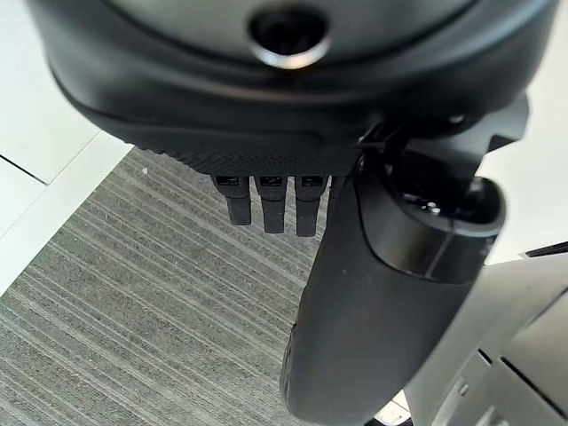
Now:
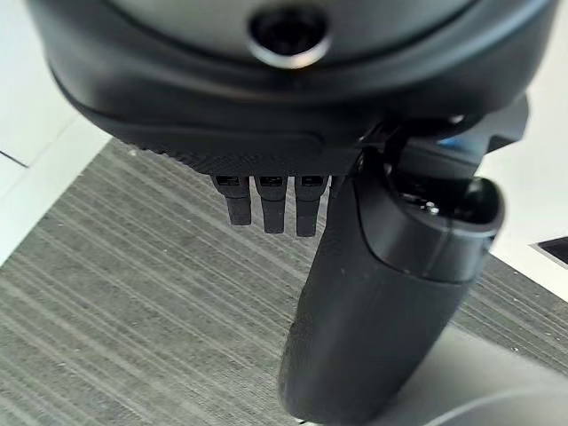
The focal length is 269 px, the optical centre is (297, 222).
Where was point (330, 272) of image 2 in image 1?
on the gripper
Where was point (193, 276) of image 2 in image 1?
[203, 287]
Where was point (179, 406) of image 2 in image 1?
[190, 414]
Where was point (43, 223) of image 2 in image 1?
[58, 237]
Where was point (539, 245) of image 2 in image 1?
[527, 254]
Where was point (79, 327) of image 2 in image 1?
[93, 338]
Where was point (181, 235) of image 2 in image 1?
[191, 248]
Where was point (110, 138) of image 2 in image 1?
[124, 156]
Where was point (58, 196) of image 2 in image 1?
[73, 212]
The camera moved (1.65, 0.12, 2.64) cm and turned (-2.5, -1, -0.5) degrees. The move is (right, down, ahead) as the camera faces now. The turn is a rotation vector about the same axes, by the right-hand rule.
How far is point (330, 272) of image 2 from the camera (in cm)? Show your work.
In image 1: it moves with the camera, so can't triangulate
Depth ≈ 6.8 cm
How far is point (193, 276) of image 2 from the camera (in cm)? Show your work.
In image 1: (203, 287)
Lens distortion: small
With the camera's turn undone = (203, 287) rotated by (2.5, 1, 0.5) degrees = (209, 274)
Shift in x = 209 − 193 = 16 px
Pixels from centre = 209 − 297 = -88 px
Depth = (focal length × move right − pixels from centre × move ahead) / shift = (269 × 1.65 − (-88) × 2.64) / 16 = (443.85 − (-232.32)) / 16 = 676.17 / 16 = 42.3 cm
